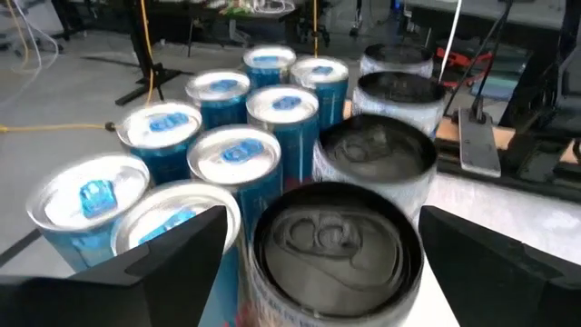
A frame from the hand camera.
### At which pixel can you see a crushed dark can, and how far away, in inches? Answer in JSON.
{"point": null, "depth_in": null}

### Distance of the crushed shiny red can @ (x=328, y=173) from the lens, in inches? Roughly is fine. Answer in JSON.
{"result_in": null}

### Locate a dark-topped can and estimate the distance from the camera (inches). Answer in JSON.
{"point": [331, 238], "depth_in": 4}

